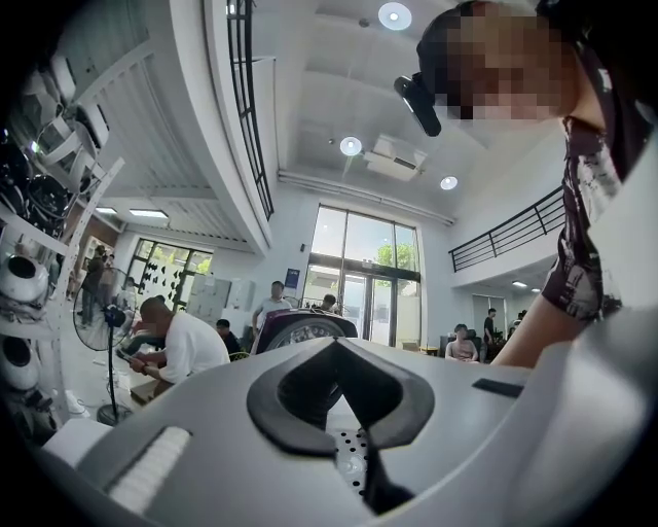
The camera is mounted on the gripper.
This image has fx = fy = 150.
Out of the surface at (246,317) and the surface at (394,290), which one is the farther away?
the surface at (394,290)

Please compute the straight-line distance between the surface at (394,290) and the surface at (246,317).
approx. 393 cm

Is the surface at (410,222) further back in the scene than the surface at (320,302)? Answer yes or no.
yes

the camera and the surface at (298,149) more than 200 cm apart? Answer yes or no.
yes

What distance separates the surface at (410,222) from the surface at (298,149)?
approx. 450 cm

depth of the surface at (440,342)
approx. 357 cm

